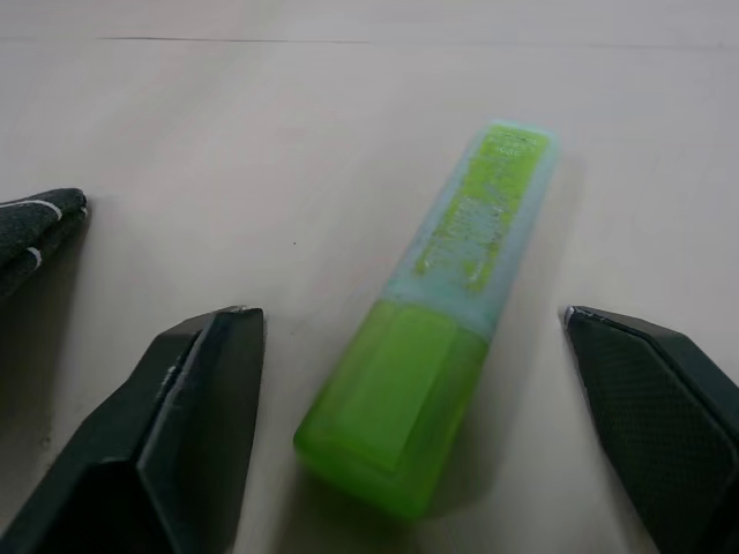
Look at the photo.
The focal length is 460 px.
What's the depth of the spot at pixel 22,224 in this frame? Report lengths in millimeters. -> 106 millimeters, roughly.
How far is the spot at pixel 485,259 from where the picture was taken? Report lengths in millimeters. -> It's about 102 millimeters away.
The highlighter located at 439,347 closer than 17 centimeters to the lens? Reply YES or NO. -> YES.
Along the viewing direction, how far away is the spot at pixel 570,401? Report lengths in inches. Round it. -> About 4 inches from the camera.
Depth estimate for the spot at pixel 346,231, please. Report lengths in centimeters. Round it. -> About 13 centimeters.
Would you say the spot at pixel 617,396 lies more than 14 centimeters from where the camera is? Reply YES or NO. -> NO.
